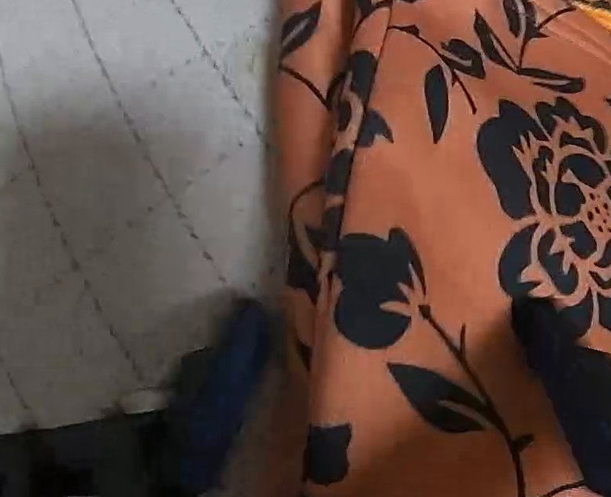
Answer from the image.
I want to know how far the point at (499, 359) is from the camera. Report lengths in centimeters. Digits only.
10.0
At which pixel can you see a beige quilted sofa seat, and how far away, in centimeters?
(27, 49), 13.6 cm
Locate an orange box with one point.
Can't see any orange box.
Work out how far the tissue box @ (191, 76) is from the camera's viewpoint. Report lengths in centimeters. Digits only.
Not in frame.
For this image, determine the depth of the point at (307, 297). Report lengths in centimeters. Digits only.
10.9
